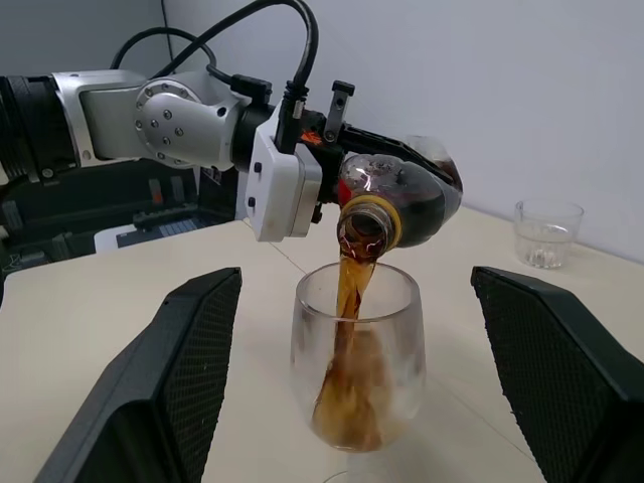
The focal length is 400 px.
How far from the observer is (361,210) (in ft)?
0.536

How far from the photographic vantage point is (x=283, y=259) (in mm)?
617

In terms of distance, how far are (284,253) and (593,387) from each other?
0.589m

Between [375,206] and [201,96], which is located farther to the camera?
[201,96]

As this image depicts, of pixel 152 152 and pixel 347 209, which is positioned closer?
pixel 347 209

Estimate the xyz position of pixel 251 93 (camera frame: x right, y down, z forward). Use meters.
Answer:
(-0.042, -0.095, 0.248)

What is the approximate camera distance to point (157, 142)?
0.252 metres

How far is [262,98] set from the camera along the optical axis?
24.9cm

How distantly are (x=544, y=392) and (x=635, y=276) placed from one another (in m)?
0.591

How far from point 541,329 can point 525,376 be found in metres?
0.011

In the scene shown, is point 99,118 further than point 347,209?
Yes

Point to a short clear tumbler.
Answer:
[546, 231]

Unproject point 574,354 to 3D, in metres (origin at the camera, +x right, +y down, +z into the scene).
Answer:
(0.042, 0.018, 0.064)

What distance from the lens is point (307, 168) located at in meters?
0.200

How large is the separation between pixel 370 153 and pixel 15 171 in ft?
0.700

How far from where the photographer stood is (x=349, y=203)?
0.561ft

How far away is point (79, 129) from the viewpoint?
242 mm

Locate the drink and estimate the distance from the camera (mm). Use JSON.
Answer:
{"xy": [352, 287], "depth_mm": 183}

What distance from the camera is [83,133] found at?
0.244 metres
